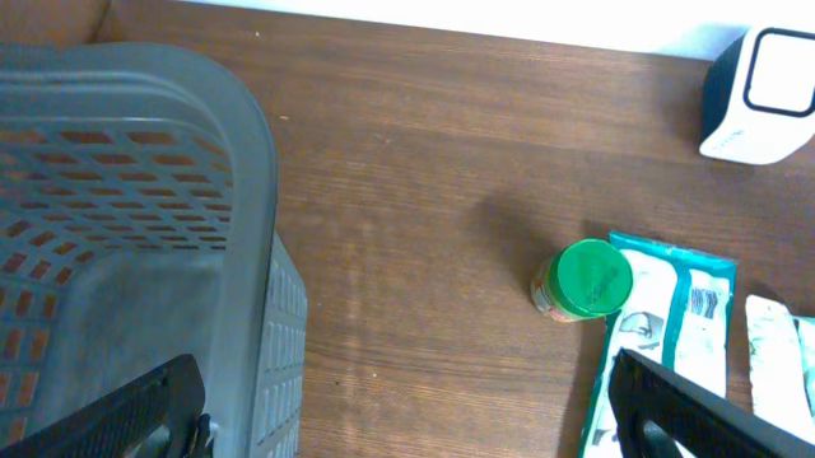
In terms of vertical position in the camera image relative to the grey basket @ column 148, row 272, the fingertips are further down.
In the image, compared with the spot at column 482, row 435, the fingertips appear higher.
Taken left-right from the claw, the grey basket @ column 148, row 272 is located 26 cm left.
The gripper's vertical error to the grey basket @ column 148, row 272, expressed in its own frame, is 15 cm down.
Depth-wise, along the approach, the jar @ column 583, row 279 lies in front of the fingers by 23 cm.
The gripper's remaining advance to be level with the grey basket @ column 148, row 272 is 28 cm.
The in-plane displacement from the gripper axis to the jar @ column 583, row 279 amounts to 15 cm right and 12 cm down.
